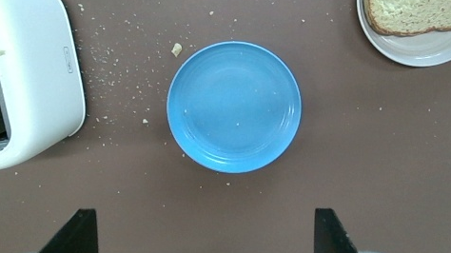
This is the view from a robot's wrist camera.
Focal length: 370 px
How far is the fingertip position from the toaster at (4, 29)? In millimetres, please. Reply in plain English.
I estimate 348 mm.
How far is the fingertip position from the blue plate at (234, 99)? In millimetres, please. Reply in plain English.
I estimate 397 mm.
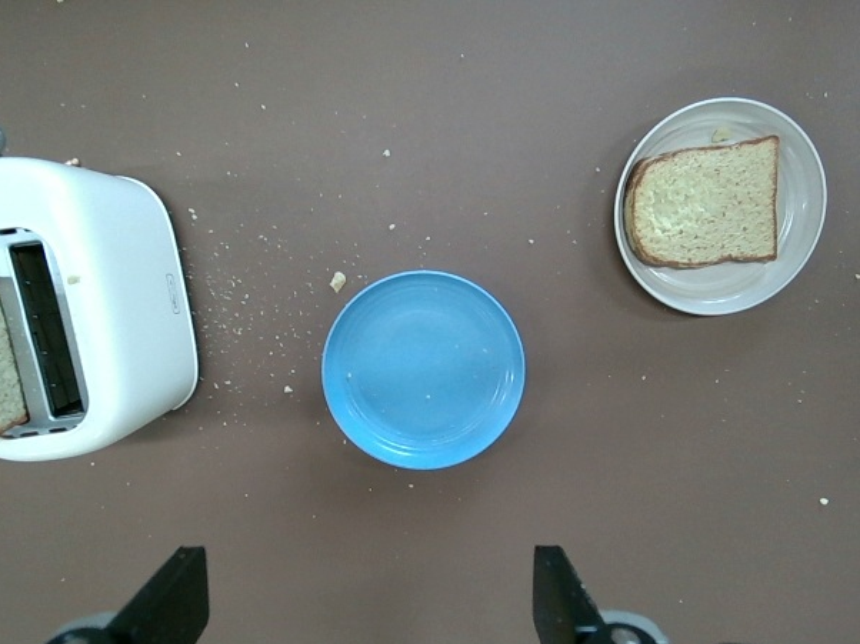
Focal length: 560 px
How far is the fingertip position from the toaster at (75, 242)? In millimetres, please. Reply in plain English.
I estimate 344 mm.
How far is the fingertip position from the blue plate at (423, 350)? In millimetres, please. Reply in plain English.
I estimate 396 mm.
